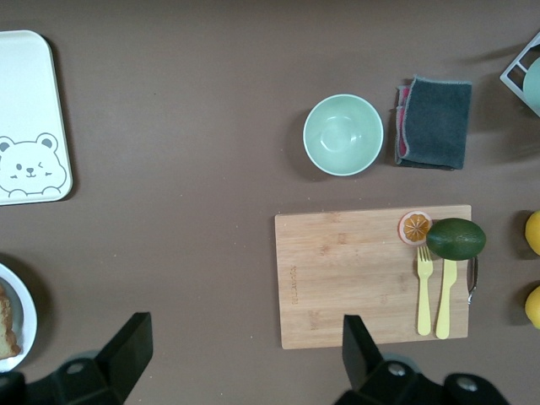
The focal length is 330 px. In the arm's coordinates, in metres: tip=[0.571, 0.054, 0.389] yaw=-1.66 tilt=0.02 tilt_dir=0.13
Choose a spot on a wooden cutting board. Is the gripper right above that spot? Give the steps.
Wooden cutting board: pixel (346, 261)
Where the gripper would land: (264, 216)
Offset right in the image ≈ 0.137 m
Offset up in the image ≈ -0.076 m
Image right, in the arm's axes = (cos(yaw), sin(yaw)) = (cos(-1.66), sin(-1.66)) = (-0.089, -0.996)
Image up, in the arm's axes = (-sin(yaw), cos(yaw)) = (0.996, -0.089)
Move = offset right × image right + offset up × image up = 0.137 × (-0.089, -0.996) + (-0.076) × (0.996, -0.089) = (-0.088, -0.130) m
New position = tip + move = (0.571, 0.054) + (-0.088, -0.130) = (0.483, -0.076) m
Distance to move = √((-0.088)² + (-0.130)²) = 0.157 m
Lined up (within 0.02 m)? 0.157 ≥ 0.02, so no
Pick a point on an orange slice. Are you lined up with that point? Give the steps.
Orange slice: pixel (415, 224)
Where the gripper would land: (264, 216)
Offset right in the image ≈ 0.250 m
Offset up in the image ≈ -0.012 m
Image right, in the arm's axes = (cos(yaw), sin(yaw)) = (cos(-1.66), sin(-1.66)) = (-0.089, -0.996)
Image up, in the arm's axes = (-sin(yaw), cos(yaw)) = (0.996, -0.089)
Move = offset right × image right + offset up × image up = 0.250 × (-0.089, -0.996) + (-0.012) × (0.996, -0.089) = (-0.034, -0.248) m
New position = tip + move = (0.571, 0.054) + (-0.034, -0.248) = (0.537, -0.194) m
Distance to move = √((-0.034)² + (-0.248)²) = 0.250 m
Lined up (within 0.02 m)? 0.250 ≥ 0.02, so no
